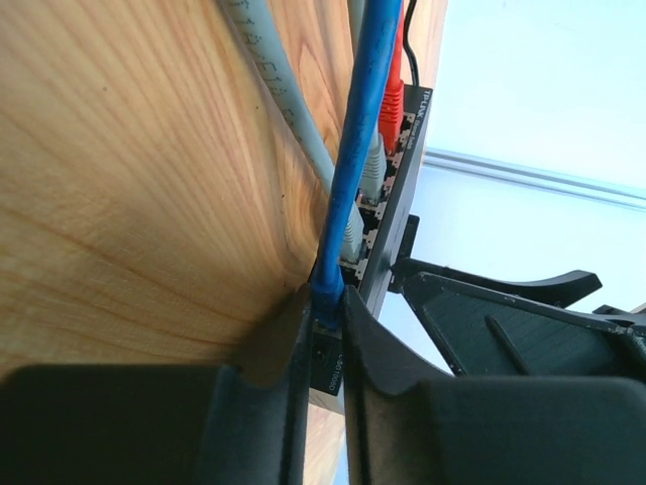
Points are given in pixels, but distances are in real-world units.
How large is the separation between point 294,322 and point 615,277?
0.787 metres

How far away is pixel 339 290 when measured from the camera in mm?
130

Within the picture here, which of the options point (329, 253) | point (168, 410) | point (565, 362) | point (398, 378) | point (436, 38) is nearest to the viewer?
point (168, 410)

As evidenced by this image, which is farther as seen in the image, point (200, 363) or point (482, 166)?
point (482, 166)

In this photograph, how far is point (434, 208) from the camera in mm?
780

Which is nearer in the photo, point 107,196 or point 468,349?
point 107,196

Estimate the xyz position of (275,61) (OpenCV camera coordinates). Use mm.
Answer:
(-11, -35, 75)

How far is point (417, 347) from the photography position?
71.0cm

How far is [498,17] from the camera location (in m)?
0.529

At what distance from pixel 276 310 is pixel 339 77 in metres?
0.082

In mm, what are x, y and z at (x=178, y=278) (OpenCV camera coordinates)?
(-28, 6, 72)

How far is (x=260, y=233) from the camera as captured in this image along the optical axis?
0.104m

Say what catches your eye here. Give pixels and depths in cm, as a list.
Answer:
- blue plug (328, 298): 12.7 cm

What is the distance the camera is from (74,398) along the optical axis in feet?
0.106

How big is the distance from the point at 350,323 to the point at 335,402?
0.057 meters

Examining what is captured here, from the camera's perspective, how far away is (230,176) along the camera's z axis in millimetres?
81

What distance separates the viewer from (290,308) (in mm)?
120

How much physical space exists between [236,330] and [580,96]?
27.02 inches
